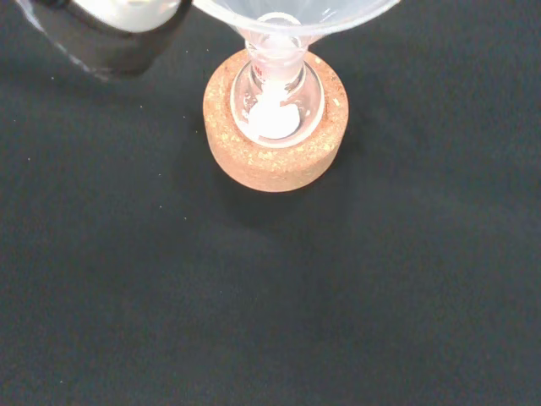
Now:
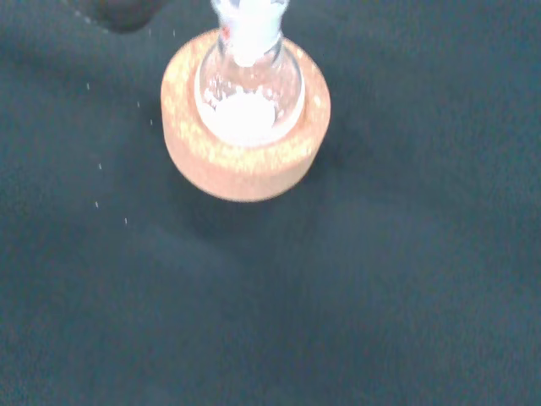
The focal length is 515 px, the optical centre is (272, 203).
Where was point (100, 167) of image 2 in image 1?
[159, 175]
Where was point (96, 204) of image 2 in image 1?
[161, 207]
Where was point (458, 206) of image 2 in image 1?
[470, 178]
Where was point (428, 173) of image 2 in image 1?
[442, 151]
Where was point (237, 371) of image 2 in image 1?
[288, 334]
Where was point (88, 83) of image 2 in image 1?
[141, 104]
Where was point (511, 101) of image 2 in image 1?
[517, 75]
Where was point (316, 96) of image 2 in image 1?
[335, 97]
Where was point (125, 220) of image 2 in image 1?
[185, 218]
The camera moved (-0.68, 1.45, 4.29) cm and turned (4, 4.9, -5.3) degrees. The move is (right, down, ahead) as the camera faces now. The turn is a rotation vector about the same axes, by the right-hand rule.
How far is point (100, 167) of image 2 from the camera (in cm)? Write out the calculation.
Match in image 1: (159, 175)
Lens distortion: small
Corrected for the turn = (159, 175) rotated by (-4, -4.9, 5.3) degrees = (114, 198)
Disparity in y = 198 - 167 = 31 px
Pixels from centre = 198 - 203 = -5 px
Depth = (focal length * move down - pixels from centre * move ahead) / disparity = (515 * 1.45 - (-5) * 4.29) / 31 = (746.75 - (-21.45)) / 31 = 768.2 / 31 = 24.8 cm
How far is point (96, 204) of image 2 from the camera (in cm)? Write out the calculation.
Match in image 1: (161, 207)
Lens distortion: small
Corrected for the turn = (161, 207) rotated by (-4, -4.9, 5.3) degrees = (112, 231)
Disparity in y = 231 - 204 = 27 px
Pixels from centre = 231 - 203 = 28 px
Depth = (focal length * move down - pixels from centre * move ahead) / disparity = (515 * 1.45 - 28 * 4.29) / 27 = (746.75 - 120.12) / 27 = 626.63 / 27 = 23.2 cm
